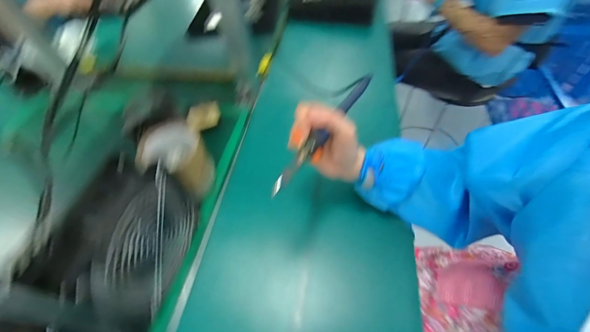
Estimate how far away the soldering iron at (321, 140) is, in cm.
32.4
